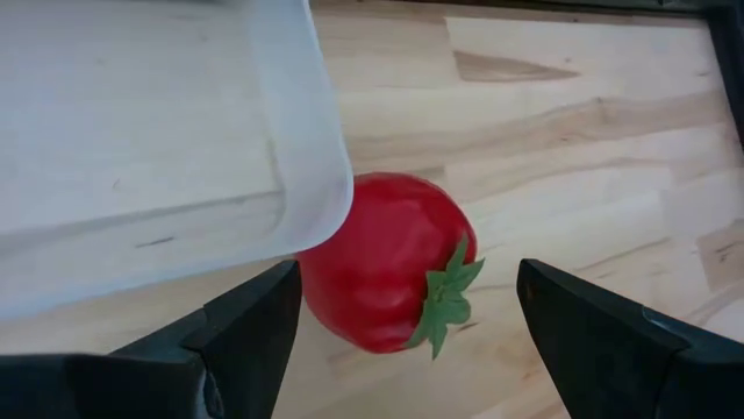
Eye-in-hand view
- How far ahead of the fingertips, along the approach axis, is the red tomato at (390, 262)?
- The red tomato at (390, 262): 0.9 cm.
